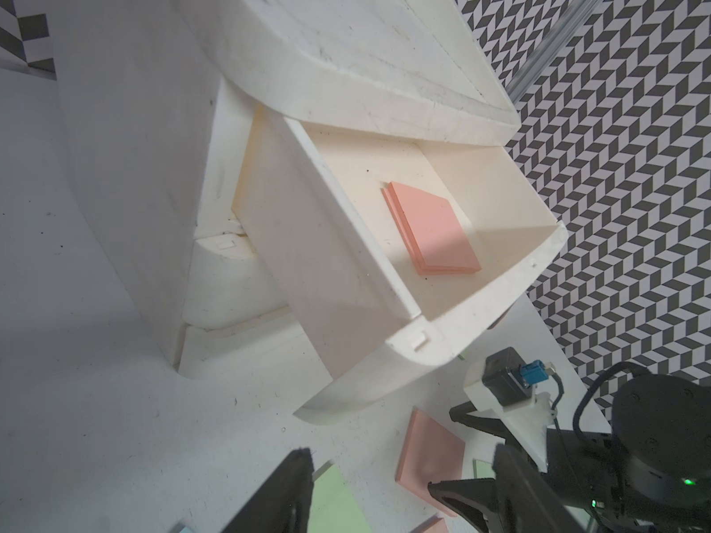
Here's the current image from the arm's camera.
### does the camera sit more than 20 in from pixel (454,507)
nope

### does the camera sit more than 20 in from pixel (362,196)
nope

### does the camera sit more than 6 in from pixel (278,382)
yep

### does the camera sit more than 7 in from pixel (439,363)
nope

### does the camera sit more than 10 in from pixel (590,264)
yep

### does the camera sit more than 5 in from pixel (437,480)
yep

